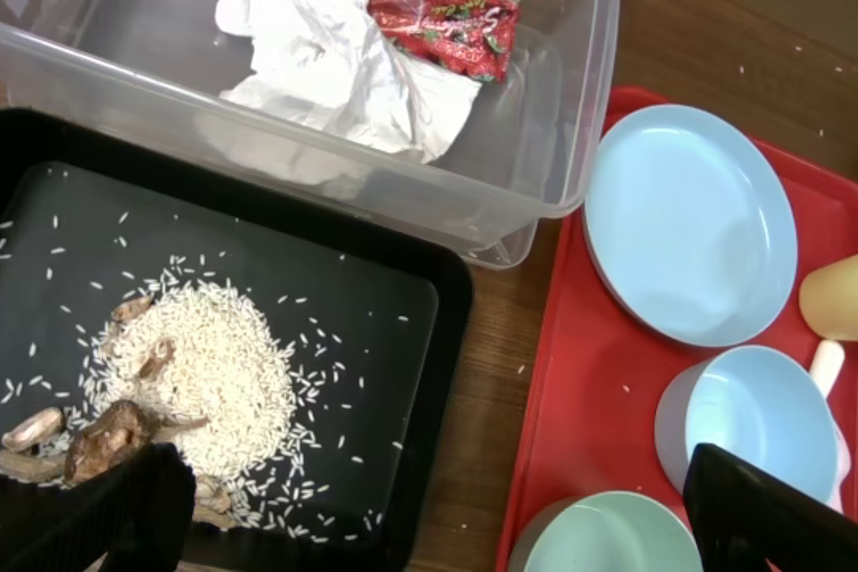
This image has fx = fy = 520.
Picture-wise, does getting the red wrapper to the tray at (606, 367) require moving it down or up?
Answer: Down
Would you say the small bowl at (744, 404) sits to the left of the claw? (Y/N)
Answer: N
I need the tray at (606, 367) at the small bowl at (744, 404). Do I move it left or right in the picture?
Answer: Right
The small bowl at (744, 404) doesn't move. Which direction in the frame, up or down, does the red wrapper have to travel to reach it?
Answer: Down
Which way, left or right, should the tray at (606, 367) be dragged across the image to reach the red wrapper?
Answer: Left
